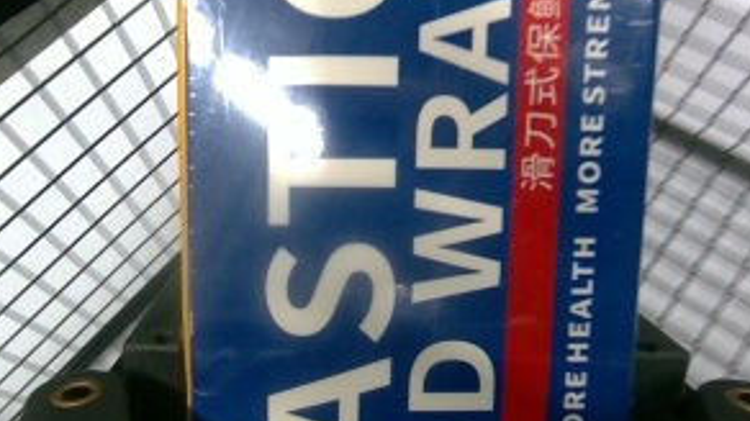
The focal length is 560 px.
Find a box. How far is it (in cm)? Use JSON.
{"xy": [419, 219], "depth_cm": 5.4}
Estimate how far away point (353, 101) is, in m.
0.053
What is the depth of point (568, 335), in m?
0.056
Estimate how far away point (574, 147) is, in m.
0.054
